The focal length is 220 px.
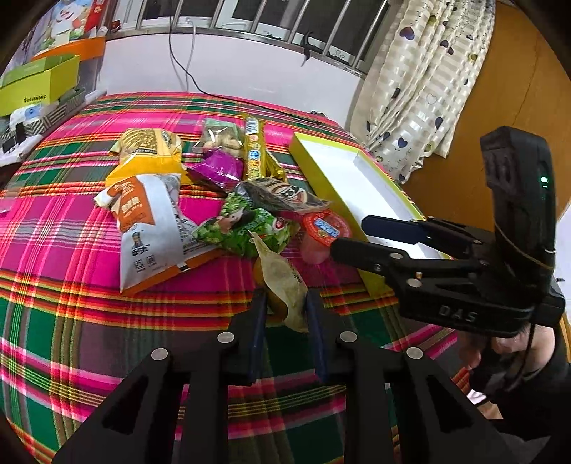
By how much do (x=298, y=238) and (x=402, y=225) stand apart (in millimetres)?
103

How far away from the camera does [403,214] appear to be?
31.5cm

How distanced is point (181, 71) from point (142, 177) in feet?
2.322

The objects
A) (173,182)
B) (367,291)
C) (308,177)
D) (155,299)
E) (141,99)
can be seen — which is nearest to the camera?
(155,299)

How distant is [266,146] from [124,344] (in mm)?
336

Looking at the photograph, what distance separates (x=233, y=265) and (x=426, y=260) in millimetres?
142

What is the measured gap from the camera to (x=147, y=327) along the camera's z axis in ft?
0.393

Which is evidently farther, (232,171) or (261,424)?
(232,171)

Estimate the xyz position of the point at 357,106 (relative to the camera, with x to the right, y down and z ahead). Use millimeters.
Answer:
(300, -547, 743)

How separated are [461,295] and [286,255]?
0.150m

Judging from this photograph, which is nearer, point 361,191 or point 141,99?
point 361,191

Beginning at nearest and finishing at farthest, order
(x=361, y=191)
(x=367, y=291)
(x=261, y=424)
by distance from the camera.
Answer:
1. (x=261, y=424)
2. (x=367, y=291)
3. (x=361, y=191)

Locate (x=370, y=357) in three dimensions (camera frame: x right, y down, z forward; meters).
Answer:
(0.030, 0.041, 0.064)

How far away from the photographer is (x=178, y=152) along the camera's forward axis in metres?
0.227

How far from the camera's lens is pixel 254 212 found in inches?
6.66

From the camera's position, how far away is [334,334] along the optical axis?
8.1cm

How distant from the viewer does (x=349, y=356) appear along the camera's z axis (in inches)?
2.74

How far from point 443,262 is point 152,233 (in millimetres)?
180

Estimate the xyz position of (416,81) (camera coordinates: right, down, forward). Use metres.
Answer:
(0.528, -0.632, 0.581)

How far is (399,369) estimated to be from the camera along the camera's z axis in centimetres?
6.1

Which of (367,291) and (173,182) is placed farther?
(367,291)

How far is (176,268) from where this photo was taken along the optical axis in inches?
5.75

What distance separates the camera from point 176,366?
0.206 feet
